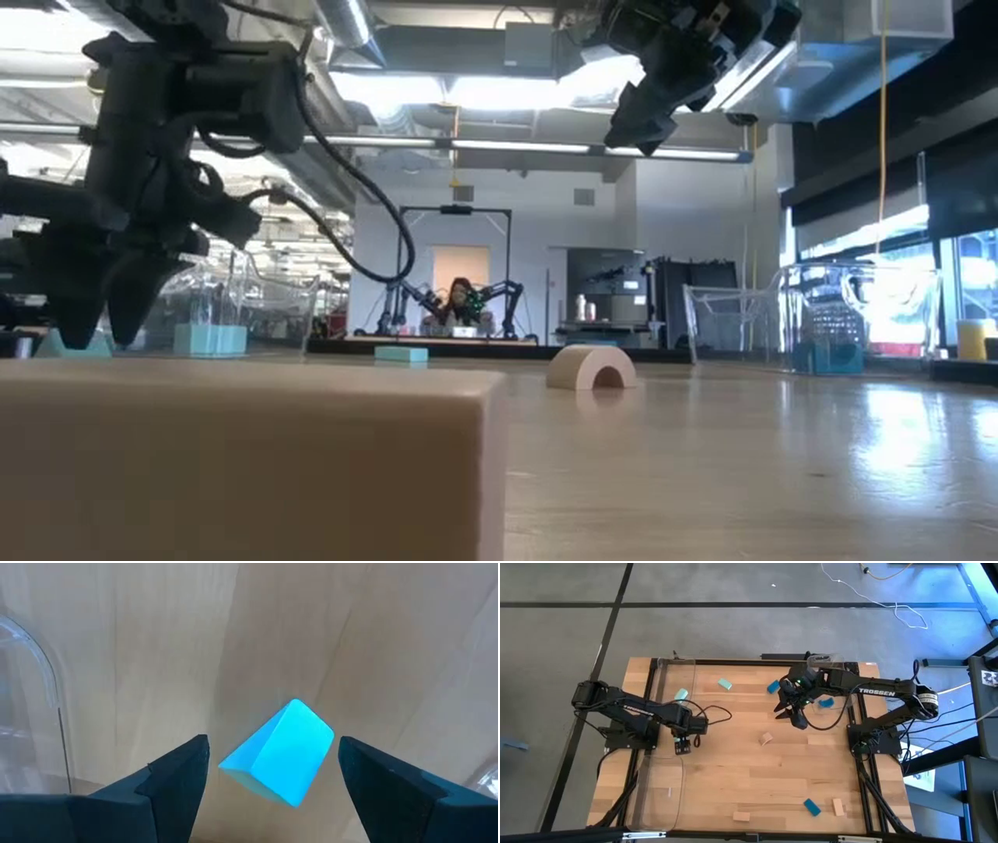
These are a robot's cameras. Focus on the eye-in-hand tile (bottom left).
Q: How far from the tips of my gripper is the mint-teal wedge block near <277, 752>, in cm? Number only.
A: 0.3
